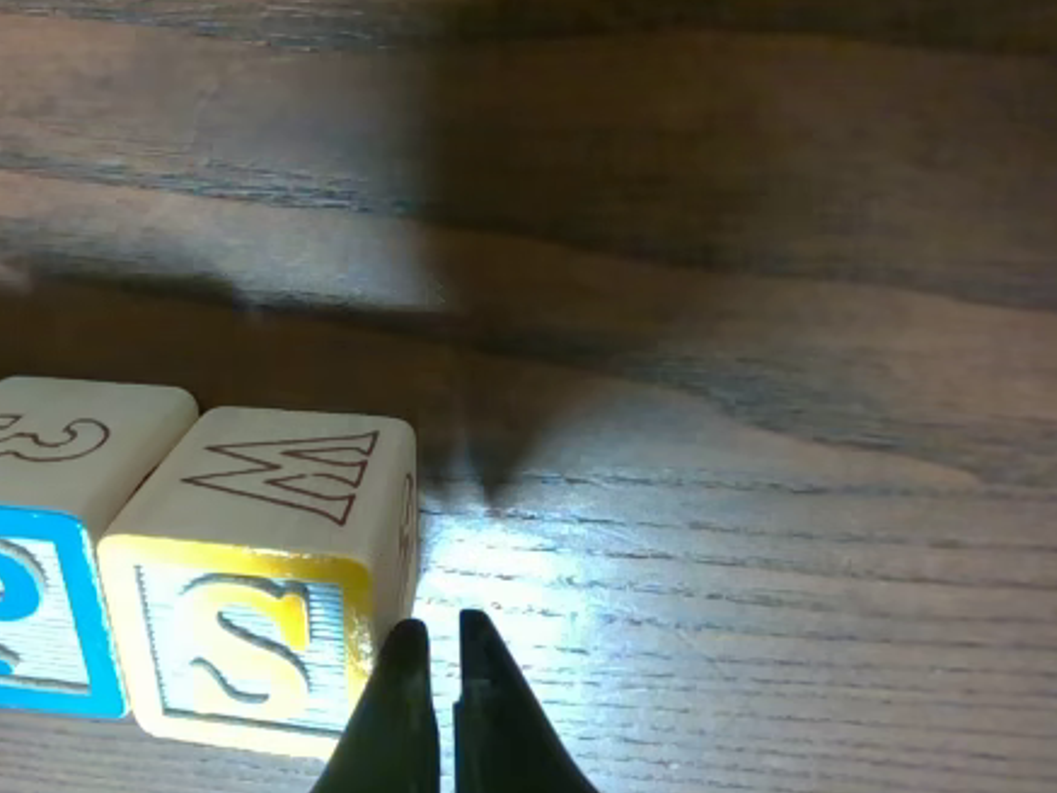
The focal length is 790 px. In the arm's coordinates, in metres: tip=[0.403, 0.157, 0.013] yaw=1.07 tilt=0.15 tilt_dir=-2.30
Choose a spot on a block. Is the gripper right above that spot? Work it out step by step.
Block: pixel (262, 547)
Going straight down, the gripper lands at: (439, 577)
Gap right in the image: about -0.015 m
Gap up in the image: about 0.023 m
Image right, in the arm's axes = (cos(yaw), sin(yaw)) = (cos(1.07), sin(1.07)) = (0.480, 0.877)
Image up, in the arm's axes = (-sin(yaw), cos(yaw)) = (-0.877, 0.480)
Move = gap right * image right + gap up * image up = -0.015 * (0.480, 0.877) + 0.023 * (-0.877, 0.480) = (-0.027, -0.002) m
Goal = tip + move = (0.403, 0.157) + (-0.027, -0.002) = (0.376, 0.155) m
Distance to move = sqrt((-0.027)^2 + (-0.002)^2) = 0.027 m
Lined up (within 0.02 m)? 0.027 >= 0.02, so no
